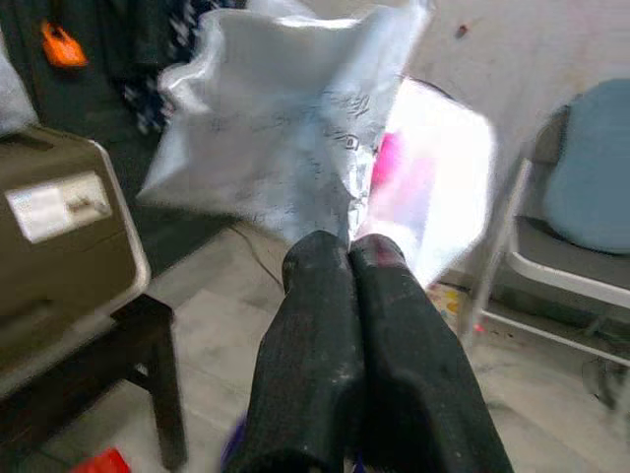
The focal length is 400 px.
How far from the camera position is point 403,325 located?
0.064m

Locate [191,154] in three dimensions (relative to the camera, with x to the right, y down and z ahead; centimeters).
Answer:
(-3.8, -2.5, 12.6)

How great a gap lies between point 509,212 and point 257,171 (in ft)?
3.670

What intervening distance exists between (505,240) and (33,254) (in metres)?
1.051

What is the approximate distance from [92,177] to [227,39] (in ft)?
1.372

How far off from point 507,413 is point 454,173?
41.93 inches

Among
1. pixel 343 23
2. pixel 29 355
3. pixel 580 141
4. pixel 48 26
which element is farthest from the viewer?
pixel 580 141

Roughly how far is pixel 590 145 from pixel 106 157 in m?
1.088

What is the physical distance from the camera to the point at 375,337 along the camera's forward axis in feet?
0.209

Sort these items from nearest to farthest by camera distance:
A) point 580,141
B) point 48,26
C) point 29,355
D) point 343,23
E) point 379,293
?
1. point 379,293
2. point 343,23
3. point 29,355
4. point 48,26
5. point 580,141

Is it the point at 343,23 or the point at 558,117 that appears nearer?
the point at 343,23

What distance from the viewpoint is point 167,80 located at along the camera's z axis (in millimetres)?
118

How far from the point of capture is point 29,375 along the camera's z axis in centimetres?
46.3

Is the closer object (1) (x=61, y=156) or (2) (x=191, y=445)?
(1) (x=61, y=156)

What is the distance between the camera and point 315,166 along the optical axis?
12.4 centimetres

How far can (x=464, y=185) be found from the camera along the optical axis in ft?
0.424

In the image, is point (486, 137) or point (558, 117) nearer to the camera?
point (486, 137)

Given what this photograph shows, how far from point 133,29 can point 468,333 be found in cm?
111.6

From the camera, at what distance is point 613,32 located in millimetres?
1002

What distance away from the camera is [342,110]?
0.384 feet

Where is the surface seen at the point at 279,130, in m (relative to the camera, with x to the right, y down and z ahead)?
(-0.011, -0.033, 0.127)

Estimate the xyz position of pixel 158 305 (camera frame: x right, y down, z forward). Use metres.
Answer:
(-0.243, 0.112, 0.633)

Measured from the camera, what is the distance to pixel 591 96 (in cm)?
101.9
